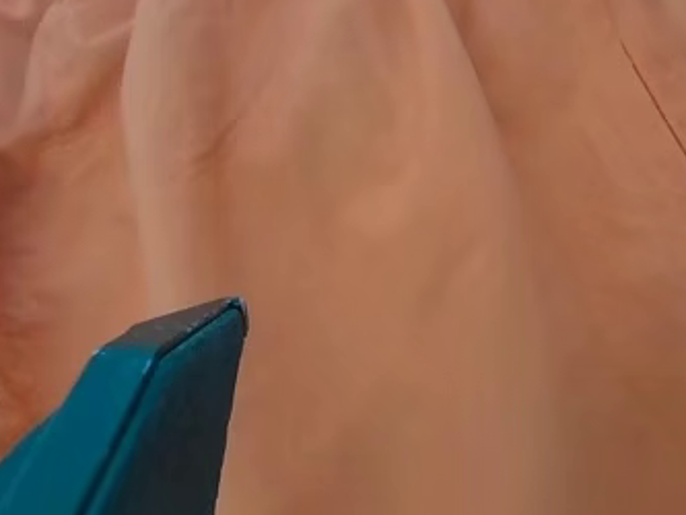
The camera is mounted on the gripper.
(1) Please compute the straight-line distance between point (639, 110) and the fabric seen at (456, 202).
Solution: 0.051m
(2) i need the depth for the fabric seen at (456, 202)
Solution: 0.173m
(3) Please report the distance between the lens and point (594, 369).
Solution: 0.159m
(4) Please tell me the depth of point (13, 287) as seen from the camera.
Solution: 0.199m
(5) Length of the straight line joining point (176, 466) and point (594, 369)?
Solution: 0.103m
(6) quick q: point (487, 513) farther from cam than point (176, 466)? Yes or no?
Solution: yes
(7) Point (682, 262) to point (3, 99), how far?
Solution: 0.169m
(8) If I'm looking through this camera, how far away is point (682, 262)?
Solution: 0.164m
